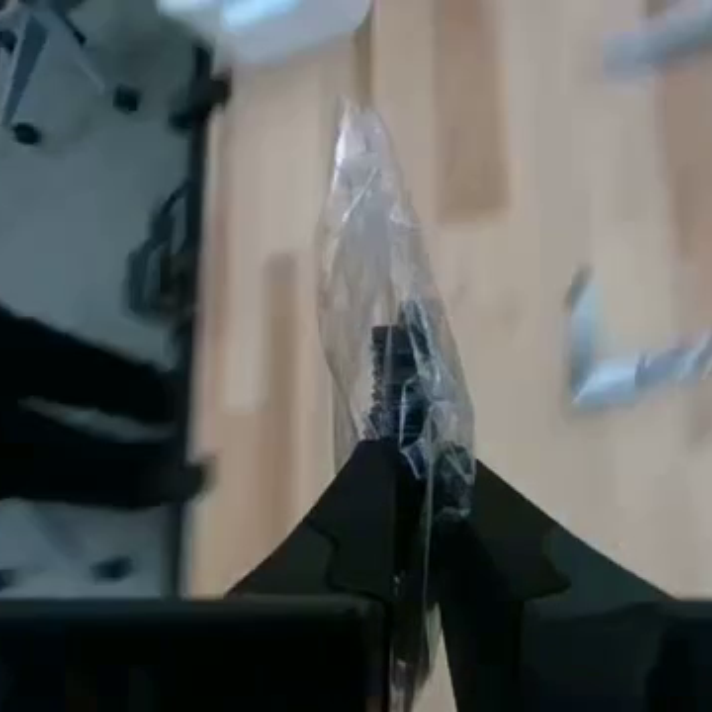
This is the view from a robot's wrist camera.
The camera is 38.2 cm above the table.
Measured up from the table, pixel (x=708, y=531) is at 0.0 cm.
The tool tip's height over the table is 27.6 cm.
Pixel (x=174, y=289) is 3.1 cm above the table.
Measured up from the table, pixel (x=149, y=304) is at 5.1 cm.
